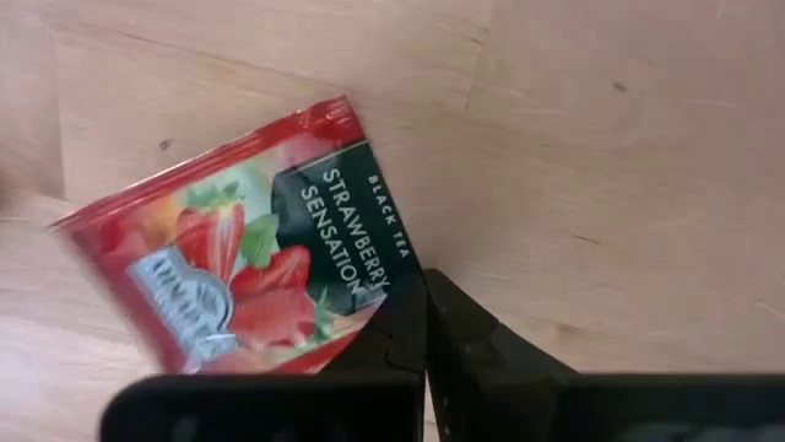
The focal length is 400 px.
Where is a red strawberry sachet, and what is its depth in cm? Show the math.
Location: (247, 251)
Edge pixels: (131, 319), (392, 203)
Apparent span = sqrt((392 - 131)^2 + (319 - 203)^2) = 286 px
True span: about 7.5 cm
Distance from the camera = focal length * true span / apparent span = 400 * 7.5 / 286 = 10.5 cm
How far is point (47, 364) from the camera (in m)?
0.130
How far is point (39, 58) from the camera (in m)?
0.094
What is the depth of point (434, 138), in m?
0.092
